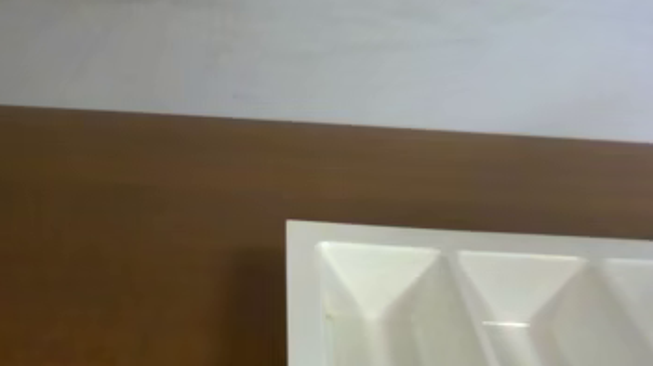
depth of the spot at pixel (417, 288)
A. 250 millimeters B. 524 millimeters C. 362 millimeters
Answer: C. 362 millimeters
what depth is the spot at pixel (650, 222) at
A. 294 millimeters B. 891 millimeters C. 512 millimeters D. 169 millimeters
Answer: C. 512 millimeters
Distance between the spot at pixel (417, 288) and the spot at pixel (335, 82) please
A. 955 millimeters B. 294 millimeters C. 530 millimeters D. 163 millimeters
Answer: B. 294 millimeters
